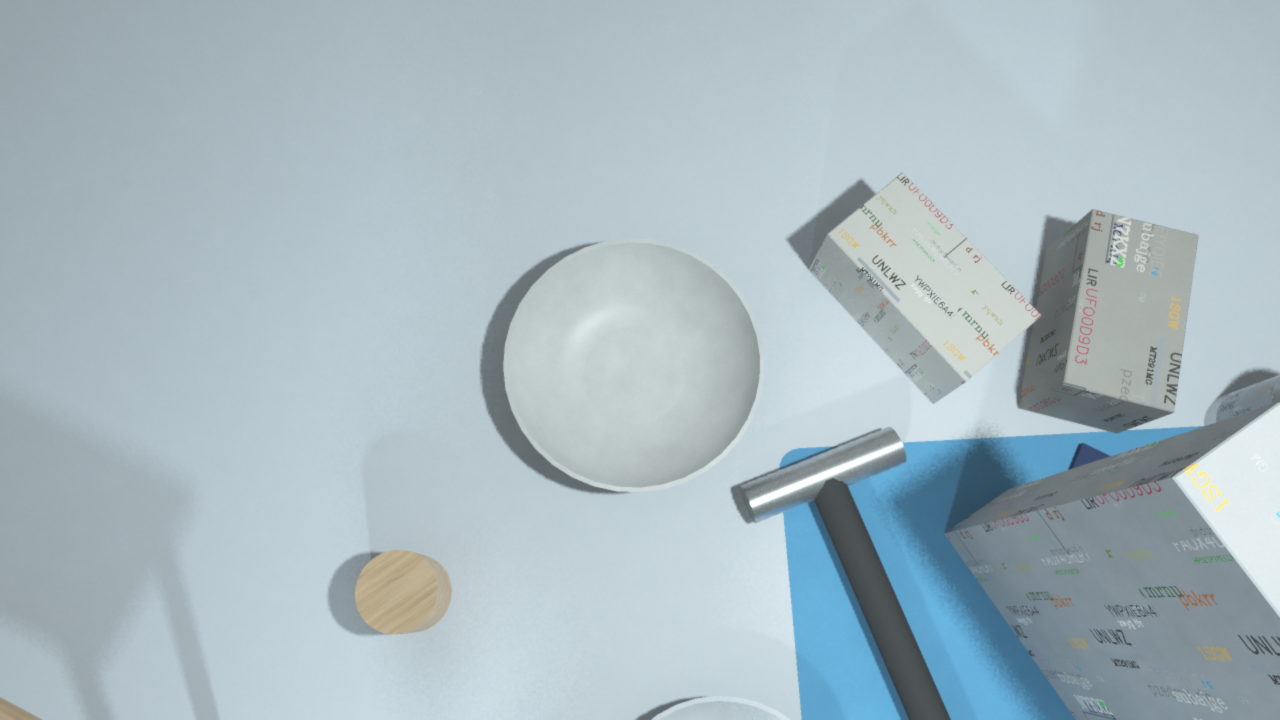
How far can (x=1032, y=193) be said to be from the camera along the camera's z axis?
0.744m

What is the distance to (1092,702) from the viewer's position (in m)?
0.610

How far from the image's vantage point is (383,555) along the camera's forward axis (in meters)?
0.629

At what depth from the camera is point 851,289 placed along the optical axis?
0.687m

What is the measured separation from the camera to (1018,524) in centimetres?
55.8

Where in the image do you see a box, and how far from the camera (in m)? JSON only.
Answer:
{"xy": [1110, 323], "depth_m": 0.639}

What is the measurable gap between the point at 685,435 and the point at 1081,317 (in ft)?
0.873

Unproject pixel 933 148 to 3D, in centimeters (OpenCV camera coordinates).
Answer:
(21.9, -15.8, 75.2)

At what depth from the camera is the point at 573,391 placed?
701 millimetres

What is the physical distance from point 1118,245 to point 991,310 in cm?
9.5

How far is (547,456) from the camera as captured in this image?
65.1 cm

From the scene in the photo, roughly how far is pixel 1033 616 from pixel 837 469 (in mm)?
148

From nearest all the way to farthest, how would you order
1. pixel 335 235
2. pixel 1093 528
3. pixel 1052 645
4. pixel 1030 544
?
pixel 1093 528
pixel 1030 544
pixel 1052 645
pixel 335 235

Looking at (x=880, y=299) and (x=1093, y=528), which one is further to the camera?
(x=880, y=299)

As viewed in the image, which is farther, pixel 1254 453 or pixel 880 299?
pixel 880 299

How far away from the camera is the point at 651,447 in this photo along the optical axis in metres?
0.688

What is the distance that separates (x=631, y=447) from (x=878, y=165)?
0.281m

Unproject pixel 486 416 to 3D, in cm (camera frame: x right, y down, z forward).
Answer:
(-10.7, 3.9, 70.1)
